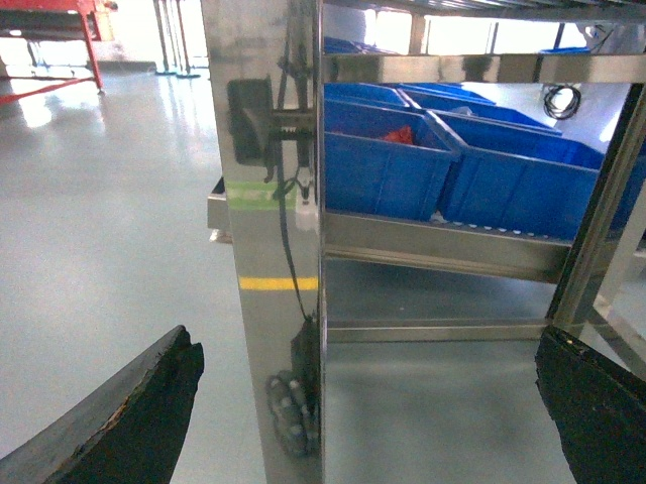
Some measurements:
Prompt: What's the depth of the spot at pixel (602, 366) in this frame? Tell me briefly.
Response: The range from the camera to the spot at pixel (602, 366) is 80 mm.

Prompt: Please report the distance between the lens and the spot at pixel (150, 426). Tell me briefly.
Response: The camera is separated from the spot at pixel (150, 426) by 77 mm.

Prompt: Depth ordering question: the spot at pixel (457, 116) in front of the spot at pixel (146, 398) relative to the camera? (Y/N)
Response: N.

